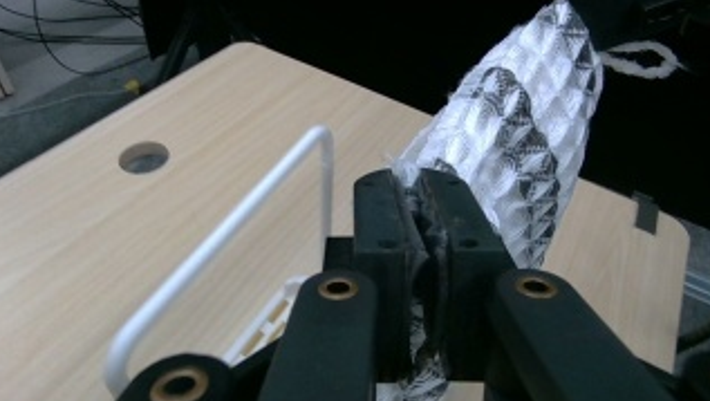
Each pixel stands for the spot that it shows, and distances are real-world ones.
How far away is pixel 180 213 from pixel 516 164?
0.376m

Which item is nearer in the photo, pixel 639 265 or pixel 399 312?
pixel 399 312

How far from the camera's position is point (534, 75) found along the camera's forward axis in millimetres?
145

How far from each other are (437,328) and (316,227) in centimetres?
37.8

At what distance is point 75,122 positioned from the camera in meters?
1.461

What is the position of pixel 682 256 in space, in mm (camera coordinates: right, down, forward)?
(319, 55, 466)

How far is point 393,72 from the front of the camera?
1348 millimetres

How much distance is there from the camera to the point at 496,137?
0.140 meters

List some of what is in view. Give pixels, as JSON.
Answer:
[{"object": "white wire rack", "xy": [218, 243]}]

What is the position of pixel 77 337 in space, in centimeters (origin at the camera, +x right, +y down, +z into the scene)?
(-20.6, 10.1, 37.0)

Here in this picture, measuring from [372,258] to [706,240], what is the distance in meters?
1.525

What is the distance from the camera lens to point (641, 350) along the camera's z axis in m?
0.398

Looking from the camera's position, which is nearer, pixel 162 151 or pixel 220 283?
pixel 220 283

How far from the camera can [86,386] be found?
0.346 m

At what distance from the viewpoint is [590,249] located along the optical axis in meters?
0.466

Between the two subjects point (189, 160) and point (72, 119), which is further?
point (72, 119)

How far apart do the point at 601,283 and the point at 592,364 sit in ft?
1.442

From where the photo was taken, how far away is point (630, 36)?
0.147 m
